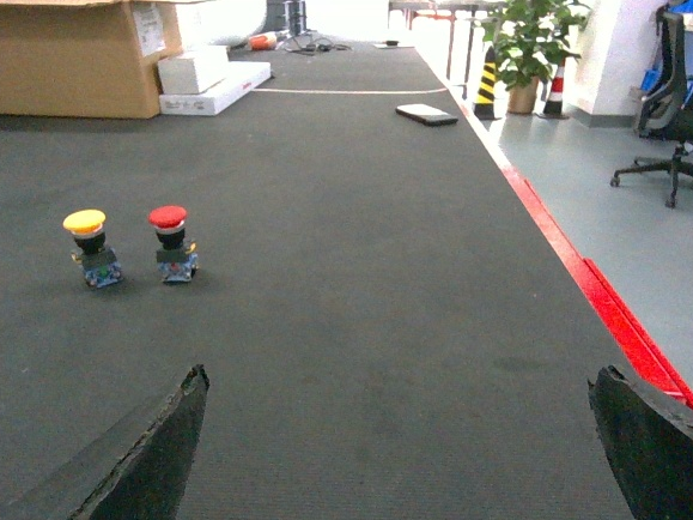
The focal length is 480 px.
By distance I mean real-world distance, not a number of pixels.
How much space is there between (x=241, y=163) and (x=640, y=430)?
0.87 meters

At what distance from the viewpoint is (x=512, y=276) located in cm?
54.7

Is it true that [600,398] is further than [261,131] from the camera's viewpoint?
No

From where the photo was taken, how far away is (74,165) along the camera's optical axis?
869 millimetres

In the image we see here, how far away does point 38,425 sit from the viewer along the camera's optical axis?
1.170ft

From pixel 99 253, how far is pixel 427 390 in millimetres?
358

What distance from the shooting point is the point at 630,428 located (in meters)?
0.09

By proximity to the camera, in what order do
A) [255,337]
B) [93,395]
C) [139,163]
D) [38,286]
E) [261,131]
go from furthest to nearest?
[261,131]
[139,163]
[38,286]
[255,337]
[93,395]

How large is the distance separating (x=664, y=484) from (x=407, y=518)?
0.822ft

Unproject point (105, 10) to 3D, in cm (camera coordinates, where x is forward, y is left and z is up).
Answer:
(102.6, 50.6, 52.6)

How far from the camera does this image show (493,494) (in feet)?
1.01

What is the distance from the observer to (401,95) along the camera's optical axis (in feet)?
4.56

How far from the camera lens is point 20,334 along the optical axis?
0.45 meters

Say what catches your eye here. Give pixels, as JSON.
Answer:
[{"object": "office chair", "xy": [680, 83]}]

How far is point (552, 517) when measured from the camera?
0.973 feet

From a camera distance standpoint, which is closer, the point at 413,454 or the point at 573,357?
the point at 413,454

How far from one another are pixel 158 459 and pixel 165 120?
1.19 meters

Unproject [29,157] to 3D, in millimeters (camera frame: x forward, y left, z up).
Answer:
(910, 595, 192)
